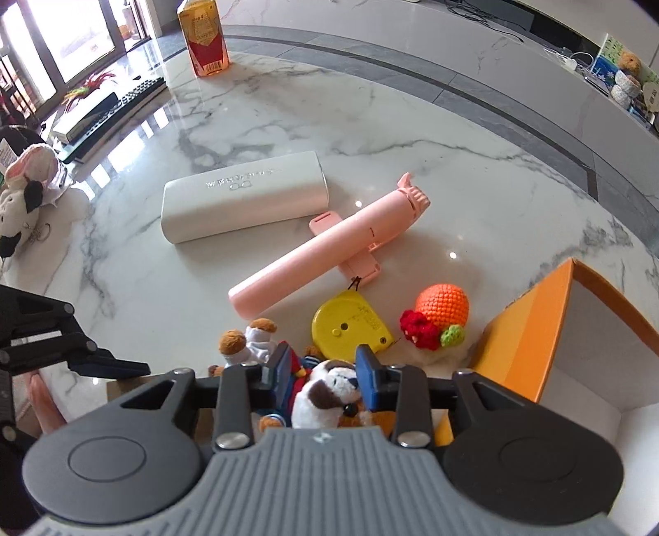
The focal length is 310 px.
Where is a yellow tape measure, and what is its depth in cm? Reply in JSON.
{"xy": [348, 328], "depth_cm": 21.8}
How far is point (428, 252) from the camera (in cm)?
26.8
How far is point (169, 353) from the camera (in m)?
0.23
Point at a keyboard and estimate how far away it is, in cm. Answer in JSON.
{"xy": [111, 111], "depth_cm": 35.7}
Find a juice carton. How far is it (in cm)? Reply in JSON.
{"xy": [204, 35], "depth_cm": 35.3}
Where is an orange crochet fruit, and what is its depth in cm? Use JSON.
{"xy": [442, 309], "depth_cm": 20.5}
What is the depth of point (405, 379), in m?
0.09
